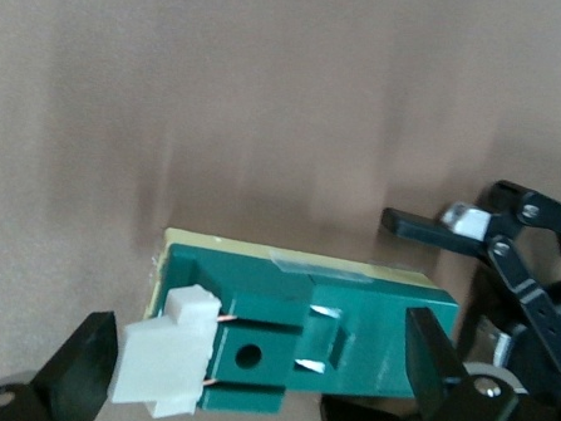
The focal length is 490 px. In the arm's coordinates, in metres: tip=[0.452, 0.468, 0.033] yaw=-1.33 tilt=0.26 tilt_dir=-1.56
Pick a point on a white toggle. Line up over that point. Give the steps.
White toggle: at (161, 355)
Going straight down, the gripper lands at: (263, 317)
Offset right in the picture ≈ -0.034 m
Offset up in the picture ≈ 0.001 m
Picture right, in the arm's axes = (cos(yaw), sin(yaw)) = (cos(-1.33), sin(-1.33)) = (0.238, -0.971)
Picture up, in the arm's axes = (-sin(yaw), cos(yaw)) = (0.971, 0.238)
Move = offset right × picture right + offset up × picture up = -0.034 × (0.238, -0.971) + 0.001 × (0.971, 0.238) = (-0.007, 0.033) m
Goal = tip + move = (0.452, 0.468) + (-0.007, 0.033) = (0.445, 0.501) m
Distance to move = √((-0.007)² + 0.033²) = 0.034 m
Lined up already (within 0.02 m)? 0.034 ≥ 0.02, so no
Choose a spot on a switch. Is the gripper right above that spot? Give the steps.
Switch: at (305, 333)
Going straight down, the gripper lands at: (263, 317)
Offset right in the picture ≈ 0.016 m
Offset up in the picture ≈ -0.011 m
Picture right, in the arm's axes = (cos(yaw), sin(yaw)) = (cos(-1.33), sin(-1.33)) = (0.238, -0.971)
Picture up, in the arm's axes = (-sin(yaw), cos(yaw)) = (0.971, 0.238)
Move = offset right × picture right + offset up × picture up = 0.016 × (0.238, -0.971) + (-0.011) × (0.971, 0.238) = (-0.007, -0.018) m
Goal = tip + move = (0.452, 0.468) + (-0.007, -0.018) = (0.445, 0.450) m
Distance to move = √((-0.007)² + (-0.018)²) = 0.019 m
Lined up (within 0.02 m)? 0.019 < 0.02, so yes
